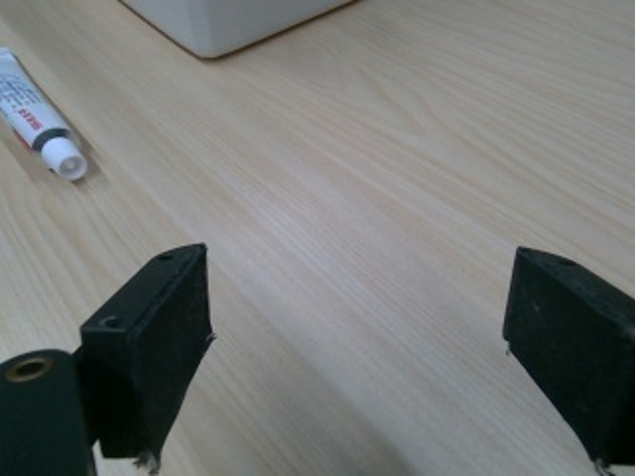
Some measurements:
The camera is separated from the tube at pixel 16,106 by 20.9 cm.
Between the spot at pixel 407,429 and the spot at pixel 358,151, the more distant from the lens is the spot at pixel 358,151.
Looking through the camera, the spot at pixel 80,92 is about 24.9 cm away.
